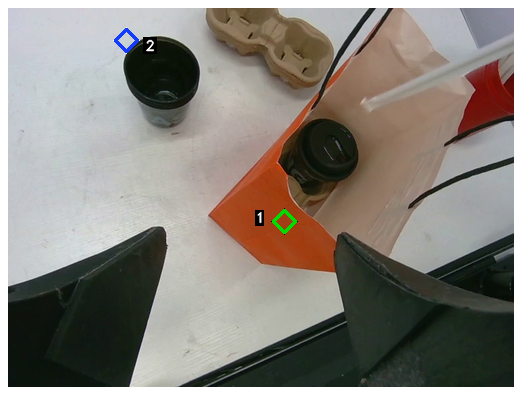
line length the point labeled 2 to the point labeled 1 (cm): 41.9
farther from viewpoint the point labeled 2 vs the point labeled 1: point labeled 2
